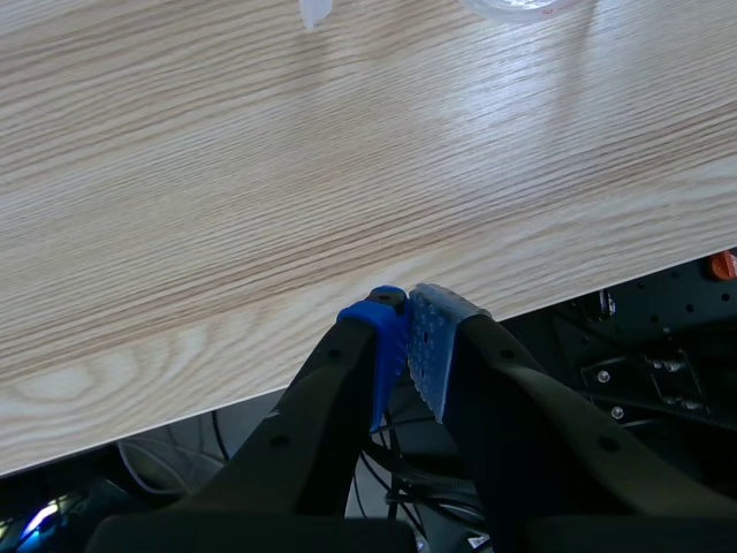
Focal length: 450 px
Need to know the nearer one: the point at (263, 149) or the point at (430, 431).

The point at (263, 149)

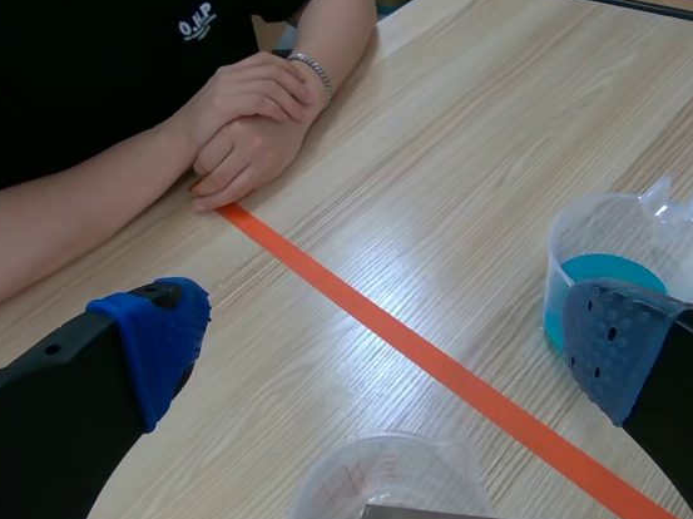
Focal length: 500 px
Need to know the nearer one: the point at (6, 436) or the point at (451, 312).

The point at (6, 436)

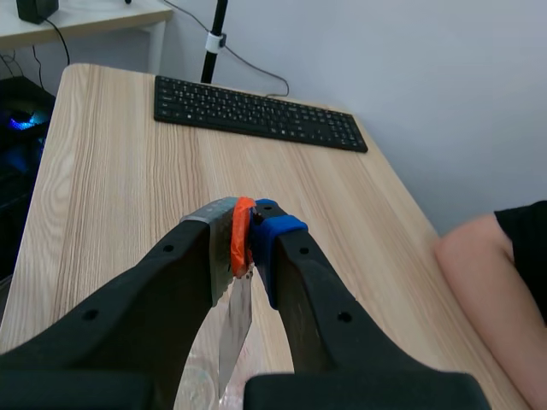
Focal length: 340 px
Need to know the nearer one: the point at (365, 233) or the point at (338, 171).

The point at (365, 233)

